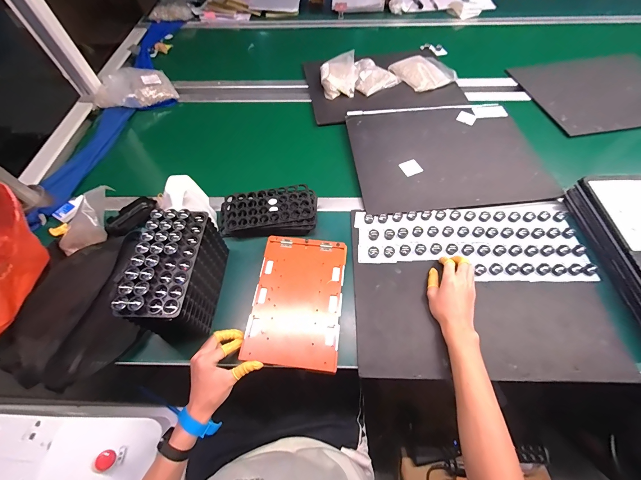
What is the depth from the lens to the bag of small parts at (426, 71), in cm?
93.5
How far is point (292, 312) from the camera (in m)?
0.528
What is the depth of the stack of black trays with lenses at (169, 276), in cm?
51.4
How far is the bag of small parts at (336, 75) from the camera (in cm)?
91.8
